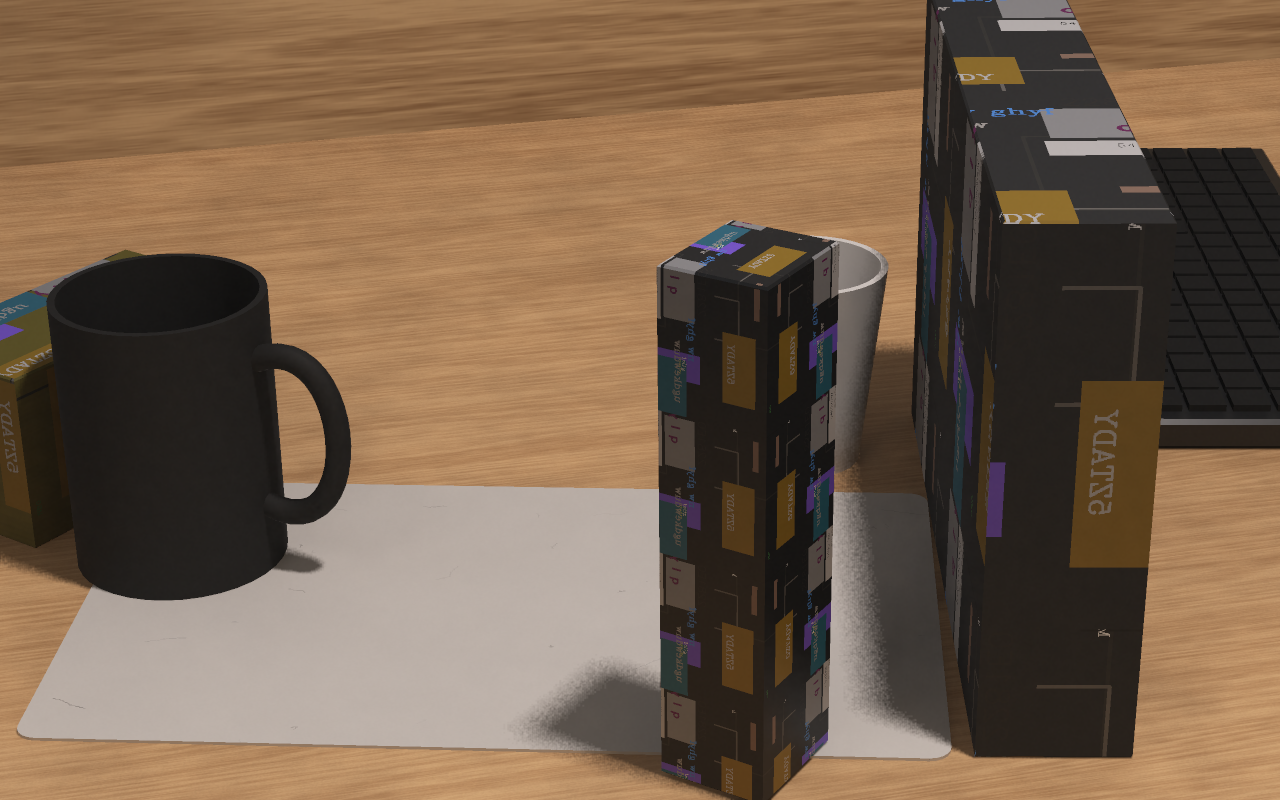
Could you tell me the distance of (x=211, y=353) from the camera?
92.5 cm

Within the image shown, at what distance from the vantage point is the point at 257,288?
0.965 m

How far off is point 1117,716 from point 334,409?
1.020ft

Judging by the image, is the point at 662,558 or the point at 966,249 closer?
the point at 662,558

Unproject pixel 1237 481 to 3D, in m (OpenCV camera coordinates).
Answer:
(0.251, 0.034, 1.043)

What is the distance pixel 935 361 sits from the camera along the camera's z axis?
3.259 ft

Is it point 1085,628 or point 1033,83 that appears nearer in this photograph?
point 1085,628

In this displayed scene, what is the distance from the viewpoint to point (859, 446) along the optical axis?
1.063 m

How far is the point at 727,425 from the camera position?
30.57 inches

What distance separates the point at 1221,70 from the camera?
5.128 feet

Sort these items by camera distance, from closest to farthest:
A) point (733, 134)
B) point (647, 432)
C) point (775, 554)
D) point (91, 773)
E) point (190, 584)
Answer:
point (775, 554)
point (91, 773)
point (190, 584)
point (647, 432)
point (733, 134)

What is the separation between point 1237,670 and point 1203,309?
0.994 feet

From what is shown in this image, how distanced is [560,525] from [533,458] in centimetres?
6.6

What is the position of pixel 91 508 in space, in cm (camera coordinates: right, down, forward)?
(-21.0, 4.2, 95.3)

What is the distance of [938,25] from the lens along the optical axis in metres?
0.978

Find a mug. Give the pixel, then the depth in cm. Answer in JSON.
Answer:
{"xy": [181, 425], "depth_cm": 93.0}

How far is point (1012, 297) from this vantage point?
2.567ft

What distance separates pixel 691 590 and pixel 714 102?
741mm
